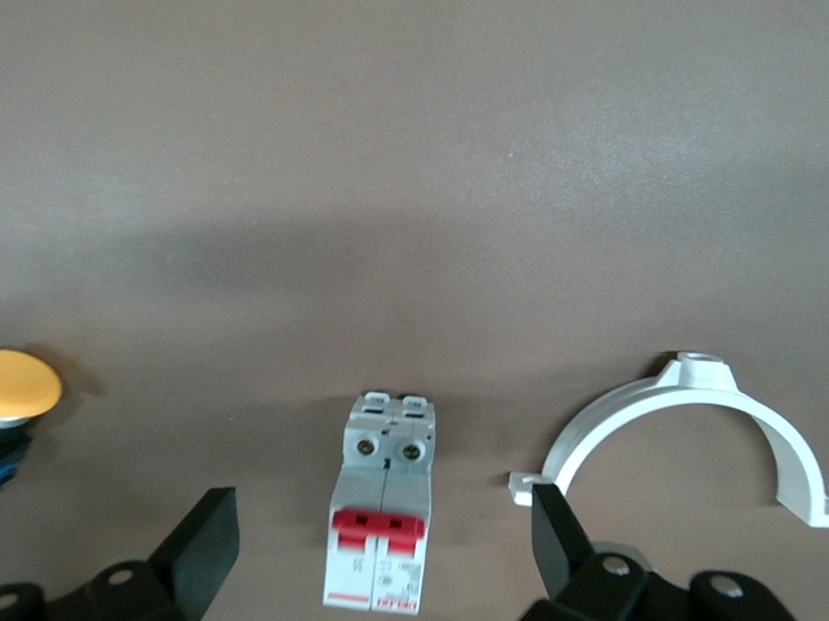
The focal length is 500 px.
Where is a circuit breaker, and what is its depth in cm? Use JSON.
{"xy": [381, 501], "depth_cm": 18.1}
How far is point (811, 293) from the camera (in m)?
0.221
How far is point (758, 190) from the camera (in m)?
0.213
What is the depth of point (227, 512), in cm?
14.1
